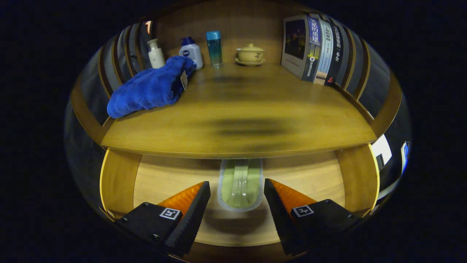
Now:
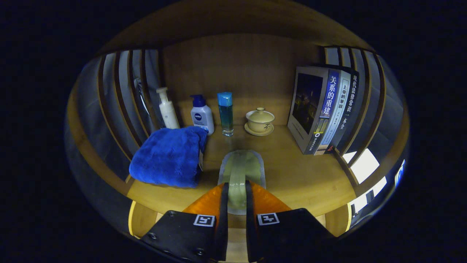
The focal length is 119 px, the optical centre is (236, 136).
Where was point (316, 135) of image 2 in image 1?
[311, 59]
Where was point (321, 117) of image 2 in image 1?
[311, 43]
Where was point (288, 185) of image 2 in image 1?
[290, 99]
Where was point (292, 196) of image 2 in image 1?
[300, 110]
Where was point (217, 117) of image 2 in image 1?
[207, 58]
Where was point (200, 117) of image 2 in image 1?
[187, 53]
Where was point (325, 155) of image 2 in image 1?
[326, 87]
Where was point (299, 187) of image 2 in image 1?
[305, 103]
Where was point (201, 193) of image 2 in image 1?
[180, 109]
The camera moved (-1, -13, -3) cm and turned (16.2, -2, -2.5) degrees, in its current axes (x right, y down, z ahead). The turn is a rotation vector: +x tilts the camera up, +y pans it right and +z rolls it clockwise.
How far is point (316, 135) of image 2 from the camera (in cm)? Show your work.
Match in image 1: (311, 59)
Lens distortion: too large to triangulate
Estimated depth ~ 24.0 cm
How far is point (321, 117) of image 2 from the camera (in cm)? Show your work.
Match in image 1: (311, 43)
Lens distortion: too large to triangulate
Estimated depth ~ 21.0 cm
